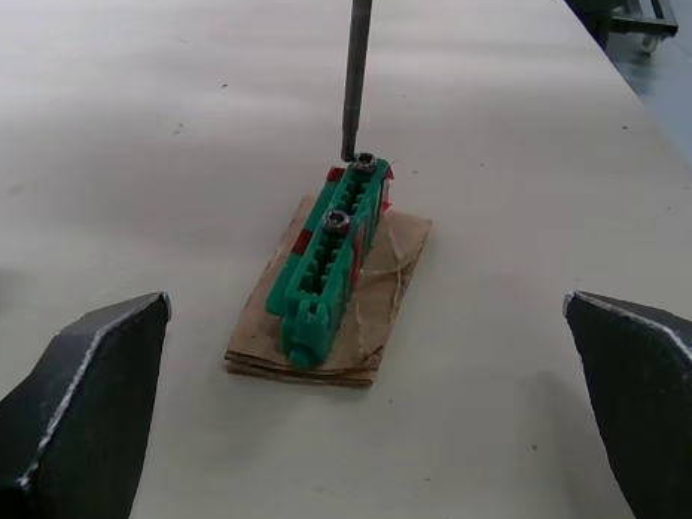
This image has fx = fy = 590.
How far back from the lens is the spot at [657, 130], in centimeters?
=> 17.4 cm.
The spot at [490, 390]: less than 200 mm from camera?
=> Yes.
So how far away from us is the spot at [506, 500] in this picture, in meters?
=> 0.092 m.
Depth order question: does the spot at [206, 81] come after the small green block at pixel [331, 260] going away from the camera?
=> Yes.
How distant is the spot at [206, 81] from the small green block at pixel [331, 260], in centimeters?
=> 10.9 cm.
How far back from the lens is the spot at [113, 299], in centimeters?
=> 12.1 cm.
